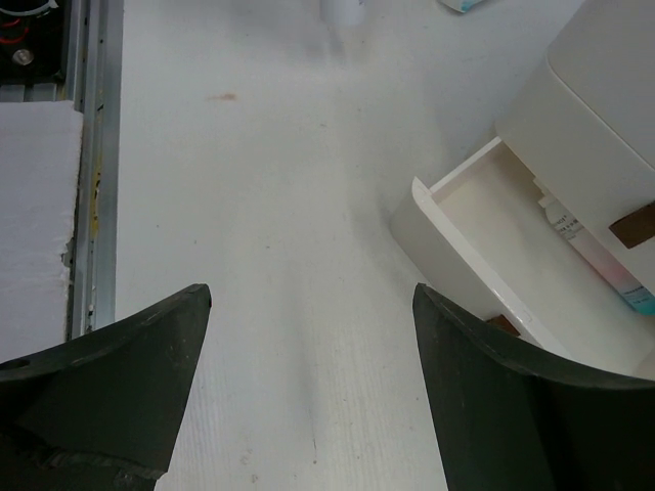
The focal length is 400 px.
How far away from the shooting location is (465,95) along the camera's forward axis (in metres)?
0.447

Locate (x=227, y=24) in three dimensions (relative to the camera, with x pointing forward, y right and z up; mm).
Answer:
(450, -113, 258)

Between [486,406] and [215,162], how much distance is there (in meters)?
0.361

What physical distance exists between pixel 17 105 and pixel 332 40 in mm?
332

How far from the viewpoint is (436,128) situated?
16.92 inches

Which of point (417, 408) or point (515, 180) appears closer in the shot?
point (417, 408)

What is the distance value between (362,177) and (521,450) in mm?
350

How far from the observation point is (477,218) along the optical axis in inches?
15.73

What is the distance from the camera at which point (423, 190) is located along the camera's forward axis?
31.8 centimetres

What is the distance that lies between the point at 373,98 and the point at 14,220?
0.365 meters

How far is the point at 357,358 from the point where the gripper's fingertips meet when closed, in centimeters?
21.3

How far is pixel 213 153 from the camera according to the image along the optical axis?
396 millimetres

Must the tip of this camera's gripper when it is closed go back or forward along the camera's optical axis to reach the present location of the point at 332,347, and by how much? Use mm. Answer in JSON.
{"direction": "forward", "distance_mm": 197}

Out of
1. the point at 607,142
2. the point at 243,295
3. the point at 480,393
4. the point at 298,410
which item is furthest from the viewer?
the point at 243,295

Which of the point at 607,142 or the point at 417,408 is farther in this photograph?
the point at 417,408

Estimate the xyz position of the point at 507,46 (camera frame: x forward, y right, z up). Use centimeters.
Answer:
(47.7, 21.6, 24.7)

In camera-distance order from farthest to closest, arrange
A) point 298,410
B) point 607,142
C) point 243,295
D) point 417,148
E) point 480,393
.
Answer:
point 417,148, point 243,295, point 298,410, point 607,142, point 480,393

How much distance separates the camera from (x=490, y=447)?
0.082 meters

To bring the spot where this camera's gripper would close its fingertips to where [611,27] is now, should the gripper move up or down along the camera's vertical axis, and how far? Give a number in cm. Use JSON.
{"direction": "up", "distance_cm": 14.5}

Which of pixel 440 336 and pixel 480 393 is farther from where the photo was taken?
pixel 440 336

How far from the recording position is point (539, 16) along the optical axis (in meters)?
0.498

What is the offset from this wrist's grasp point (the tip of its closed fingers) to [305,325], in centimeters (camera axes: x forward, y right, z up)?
(20.1, -1.3, -4.8)

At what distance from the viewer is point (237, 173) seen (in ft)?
1.284

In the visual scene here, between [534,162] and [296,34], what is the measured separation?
0.980ft

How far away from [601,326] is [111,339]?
420mm

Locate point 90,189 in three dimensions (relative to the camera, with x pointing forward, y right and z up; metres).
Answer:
(0.376, -0.225, 0.059)

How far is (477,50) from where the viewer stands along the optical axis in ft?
1.545
